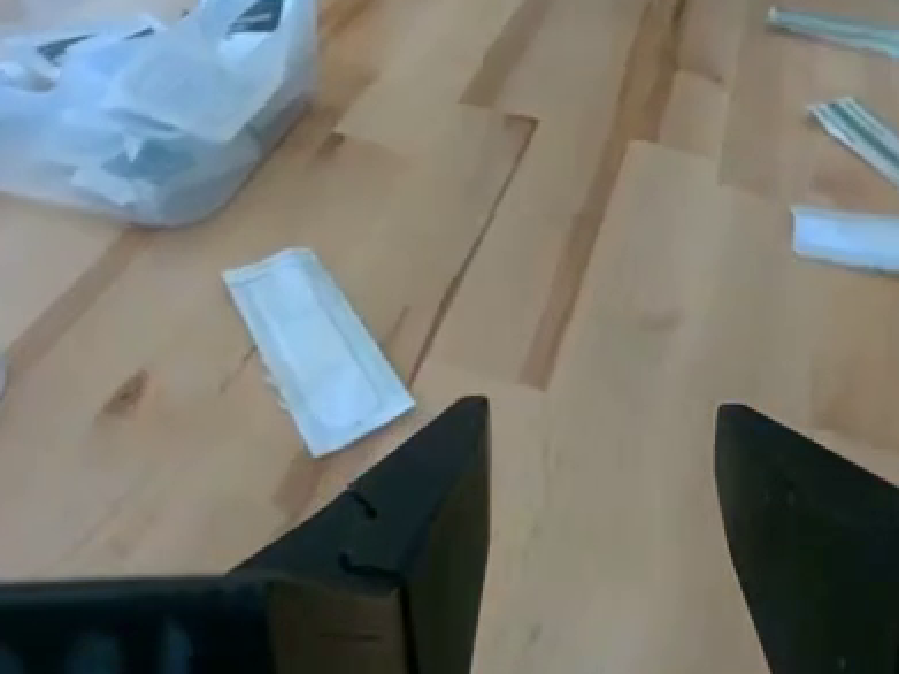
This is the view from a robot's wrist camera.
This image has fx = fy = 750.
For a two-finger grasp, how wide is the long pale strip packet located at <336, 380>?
3.5 cm

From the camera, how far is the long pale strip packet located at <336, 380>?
24.6 cm

